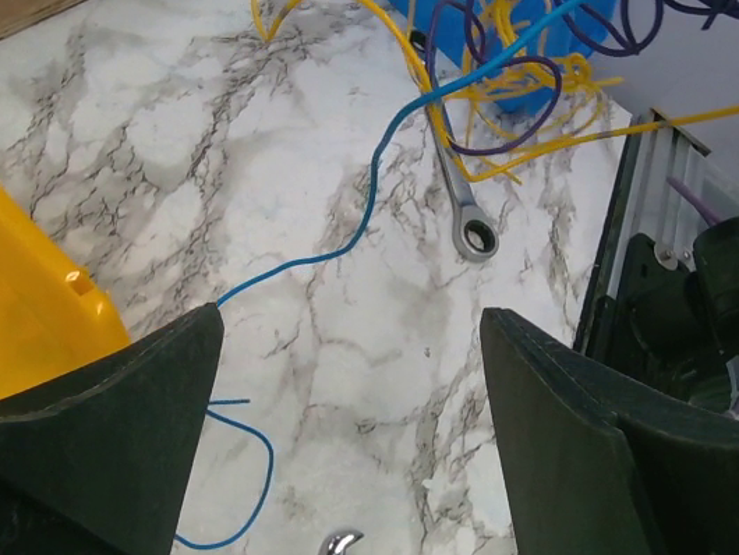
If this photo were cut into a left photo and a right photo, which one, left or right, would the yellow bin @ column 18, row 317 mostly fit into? left
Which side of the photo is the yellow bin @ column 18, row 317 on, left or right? left
